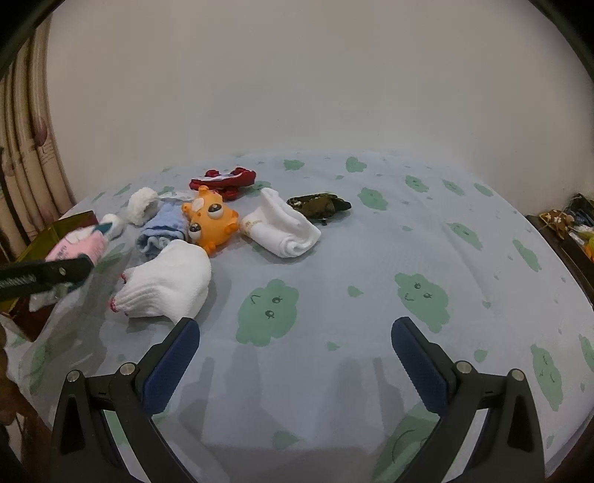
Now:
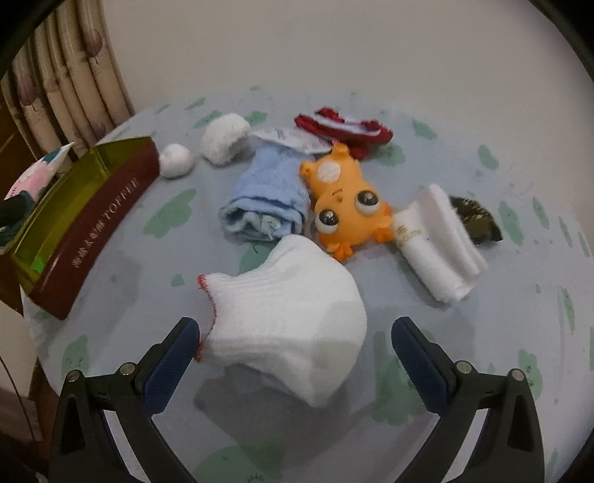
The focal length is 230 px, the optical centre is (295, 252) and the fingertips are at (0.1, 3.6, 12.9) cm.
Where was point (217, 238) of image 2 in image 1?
[136, 261]
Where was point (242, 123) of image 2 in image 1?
[151, 192]
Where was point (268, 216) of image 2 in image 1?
[162, 237]
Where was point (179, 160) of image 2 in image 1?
[113, 225]
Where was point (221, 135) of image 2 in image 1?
[137, 202]
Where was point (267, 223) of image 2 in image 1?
[161, 241]
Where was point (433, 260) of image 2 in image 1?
[268, 231]
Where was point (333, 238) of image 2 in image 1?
[202, 242]
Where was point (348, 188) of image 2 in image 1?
[205, 207]
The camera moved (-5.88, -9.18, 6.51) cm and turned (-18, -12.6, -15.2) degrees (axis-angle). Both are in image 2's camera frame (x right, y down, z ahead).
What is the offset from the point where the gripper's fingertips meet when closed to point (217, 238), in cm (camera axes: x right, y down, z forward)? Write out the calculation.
Match in image 1: (136, 261)
Lens distortion: too large to triangulate
Depth by eye ≈ 17.9 cm
Right of the camera ≈ -6.4 cm
Down from the camera ≈ -1.2 cm
Offset = (right, down, depth) - fingertips = (-6.4, -1.2, 17.9) - (0.1, 3.6, 12.9) = (-6.5, -4.8, 5.0) cm
Would closing now pinch that exact spot? no
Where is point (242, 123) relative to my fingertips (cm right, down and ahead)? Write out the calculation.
Match in image 1: (151, 192)
Lens distortion: too large to triangulate
Depth by eye ≈ 21.7 cm
Right of the camera ≈ -5.9 cm
Down from the camera ≈ -14.2 cm
Offset = (right, down, depth) - fingertips = (-5.9, -14.2, 21.7) - (0.1, 3.6, 12.9) = (-6.0, -17.8, 8.8) cm
Would closing now pinch that exact spot? no
